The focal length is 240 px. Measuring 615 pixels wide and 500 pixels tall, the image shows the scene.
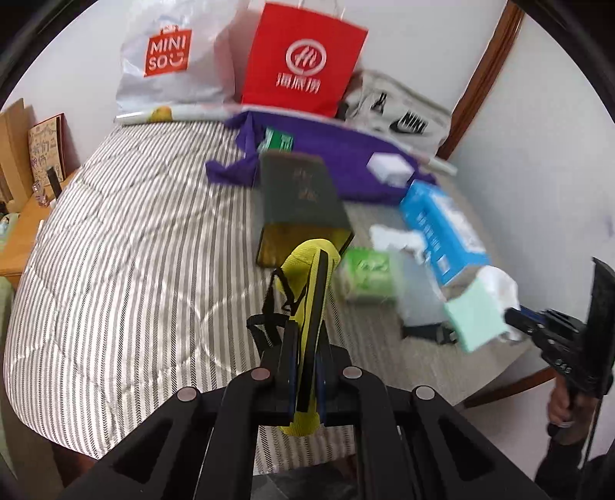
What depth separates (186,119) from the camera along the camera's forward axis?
34.3 centimetres

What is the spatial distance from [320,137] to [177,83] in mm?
304

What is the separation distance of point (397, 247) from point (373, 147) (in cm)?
28.2

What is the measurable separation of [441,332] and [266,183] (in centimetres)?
25.3

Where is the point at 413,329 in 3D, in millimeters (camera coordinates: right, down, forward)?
(119, 67, 232)

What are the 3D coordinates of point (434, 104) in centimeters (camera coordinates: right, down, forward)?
(36.9, -45.8, 47.2)

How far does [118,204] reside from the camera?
8.33 inches

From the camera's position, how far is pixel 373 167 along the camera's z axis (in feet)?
1.24

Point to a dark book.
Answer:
[300,200]

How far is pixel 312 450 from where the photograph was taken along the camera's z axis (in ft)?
0.46

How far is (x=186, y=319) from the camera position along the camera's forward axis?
0.17 meters

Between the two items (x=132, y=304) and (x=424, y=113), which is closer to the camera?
(x=132, y=304)

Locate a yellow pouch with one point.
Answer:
[308, 277]

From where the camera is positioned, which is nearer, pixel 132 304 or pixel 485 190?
pixel 132 304

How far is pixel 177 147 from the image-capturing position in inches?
11.82

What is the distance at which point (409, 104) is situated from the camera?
0.46m

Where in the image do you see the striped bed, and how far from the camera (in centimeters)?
[135,231], 20.1 centimeters

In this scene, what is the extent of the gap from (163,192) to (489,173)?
0.88m

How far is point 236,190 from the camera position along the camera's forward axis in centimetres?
27.6

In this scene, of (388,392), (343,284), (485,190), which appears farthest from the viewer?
(485,190)
